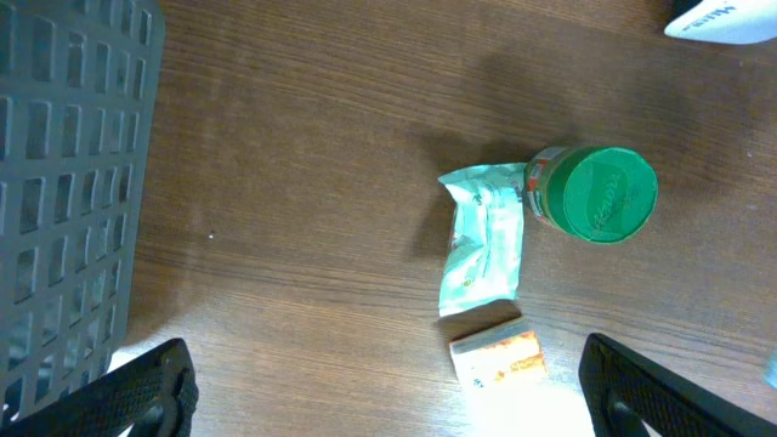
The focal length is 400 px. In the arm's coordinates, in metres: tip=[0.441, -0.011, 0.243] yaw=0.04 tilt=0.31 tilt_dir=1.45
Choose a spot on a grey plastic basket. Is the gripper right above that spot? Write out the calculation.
Grey plastic basket: pixel (79, 44)
Where the gripper would land: (374, 215)
Error right in the image ≈ -0.163 m
Error up in the image ≈ 0.110 m
Image right, in the arm's axes = (cos(yaw), sin(yaw)) = (cos(0.04), sin(0.04)) = (0.999, 0.040)
Image up, in the arm's axes = (-sin(yaw), cos(yaw)) = (-0.040, 0.999)
Move = error right × image right + error up × image up = -0.163 × (0.999, 0.040) + 0.110 × (-0.040, 0.999) = (-0.167, 0.103) m
Target = tip + move = (0.441, -0.011) + (-0.167, 0.103) = (0.274, 0.092) m
Length of the move = √((-0.167)² + 0.103²) = 0.196 m
Lined up (within 0.02 m)? 0.196 ≥ 0.02, so no
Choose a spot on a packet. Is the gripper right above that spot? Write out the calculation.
Packet: pixel (483, 187)
Where the gripper would land: (374, 215)
Error right in the image ≈ 0.081 m
Error up in the image ≈ 0.028 m
Image right, in the arm's axes = (cos(yaw), sin(yaw)) = (cos(0.04), sin(0.04)) = (0.999, 0.040)
Image up, in the arm's axes = (-sin(yaw), cos(yaw)) = (-0.040, 0.999)
Move = error right × image right + error up × image up = 0.081 × (0.999, 0.040) + 0.028 × (-0.040, 0.999) = (0.080, 0.031) m
Target = tip + move = (0.441, -0.011) + (0.080, 0.031) = (0.521, 0.020) m
Length of the move = √(0.080² + 0.031²) = 0.086 m
Lined up (within 0.02 m)? 0.086 ≥ 0.02, so no
